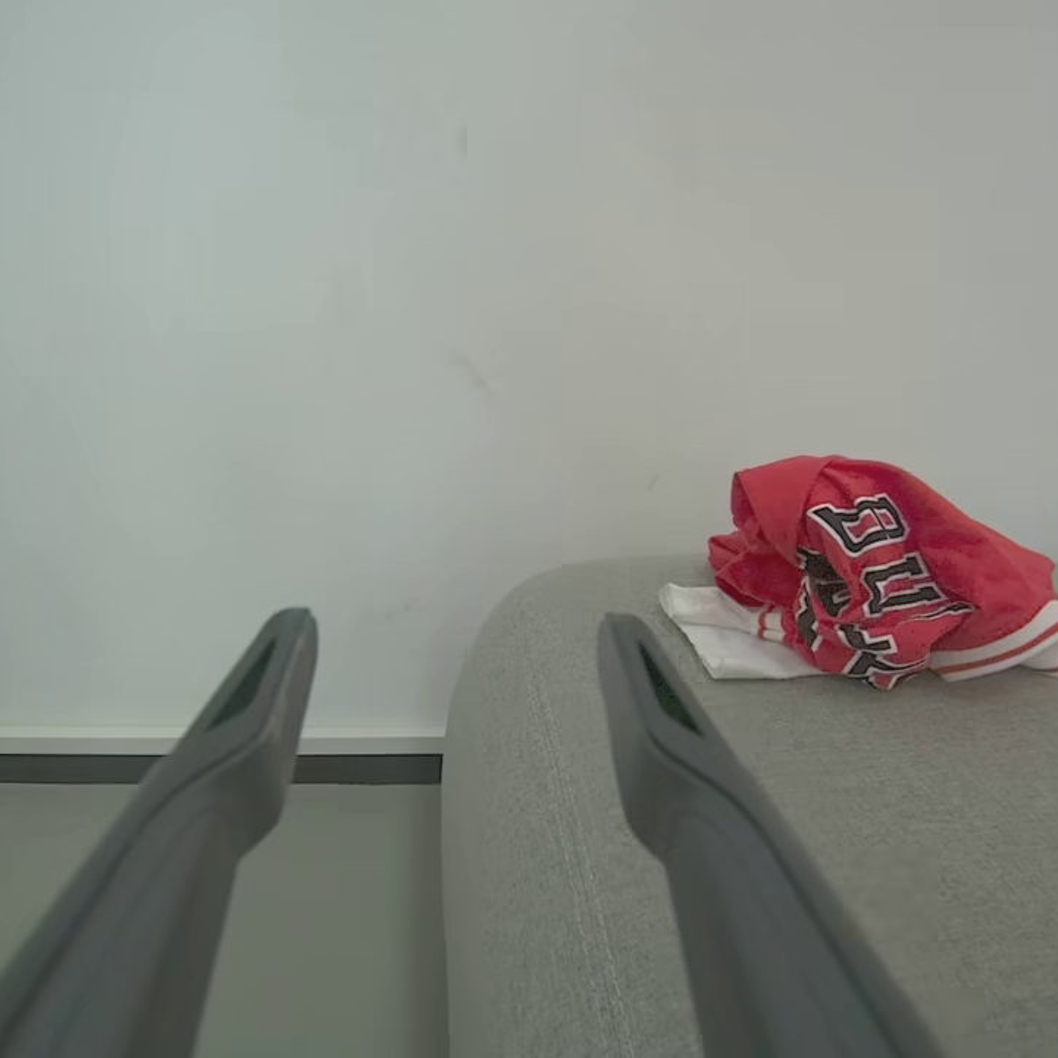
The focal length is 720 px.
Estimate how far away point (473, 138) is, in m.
0.489
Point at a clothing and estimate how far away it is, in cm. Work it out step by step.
Position in the image: (869, 578)
Edge pixels: (873, 684), (888, 464)
Size in pixels = √((888 − 873)² + (684 − 464)²) = 221 px
True size ≈ 10.3 cm
Distance from the camera = focal length × true size / size in pixels = 720 × 10.3 / 221 = 33.6 cm
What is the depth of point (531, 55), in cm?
46.7
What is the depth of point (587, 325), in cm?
55.1
